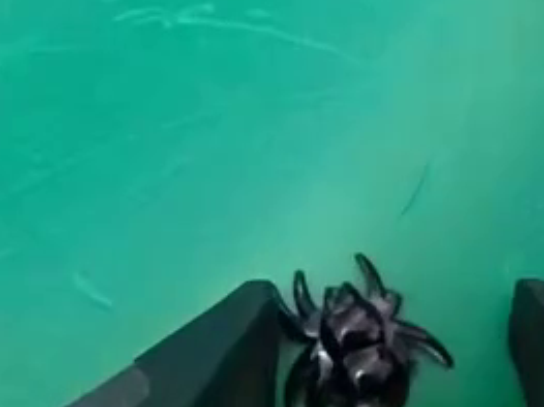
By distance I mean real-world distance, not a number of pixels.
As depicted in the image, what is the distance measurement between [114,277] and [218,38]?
0.154 ft

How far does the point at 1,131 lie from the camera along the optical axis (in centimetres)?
12.2

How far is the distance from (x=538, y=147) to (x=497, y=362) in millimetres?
38

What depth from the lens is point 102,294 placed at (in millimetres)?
113

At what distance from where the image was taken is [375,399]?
0.103m

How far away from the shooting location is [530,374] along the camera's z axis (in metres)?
0.096

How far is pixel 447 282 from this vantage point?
0.357 feet

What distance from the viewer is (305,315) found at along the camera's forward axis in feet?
0.356

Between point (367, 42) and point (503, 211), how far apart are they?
0.130 ft

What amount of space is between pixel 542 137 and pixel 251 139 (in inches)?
2.03

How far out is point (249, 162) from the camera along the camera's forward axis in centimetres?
11.7

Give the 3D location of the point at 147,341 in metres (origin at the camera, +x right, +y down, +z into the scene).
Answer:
(-0.020, 0.022, 0.110)

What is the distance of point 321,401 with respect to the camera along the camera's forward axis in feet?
0.343

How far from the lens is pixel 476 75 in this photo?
0.119 meters

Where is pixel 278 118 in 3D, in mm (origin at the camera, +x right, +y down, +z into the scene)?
(1, -15, 119)

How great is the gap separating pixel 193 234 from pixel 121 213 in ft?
0.043

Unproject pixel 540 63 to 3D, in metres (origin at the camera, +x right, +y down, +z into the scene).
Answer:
(0.049, -0.026, 0.119)

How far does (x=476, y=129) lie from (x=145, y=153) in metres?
0.058
